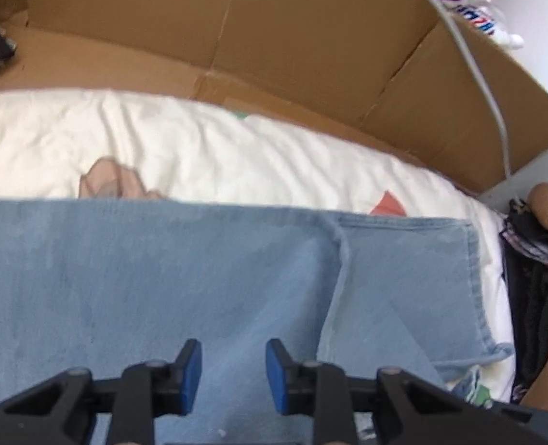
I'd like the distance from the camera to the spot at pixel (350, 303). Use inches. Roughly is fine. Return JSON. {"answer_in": 12}
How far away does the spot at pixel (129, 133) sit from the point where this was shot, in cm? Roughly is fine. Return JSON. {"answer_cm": 31}
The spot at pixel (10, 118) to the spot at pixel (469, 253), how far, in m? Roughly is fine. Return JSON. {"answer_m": 0.52}
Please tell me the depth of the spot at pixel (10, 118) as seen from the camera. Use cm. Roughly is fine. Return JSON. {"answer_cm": 27}
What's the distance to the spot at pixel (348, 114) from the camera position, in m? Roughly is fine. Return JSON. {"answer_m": 0.44}
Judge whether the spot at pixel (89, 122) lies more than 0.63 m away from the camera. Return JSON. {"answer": false}
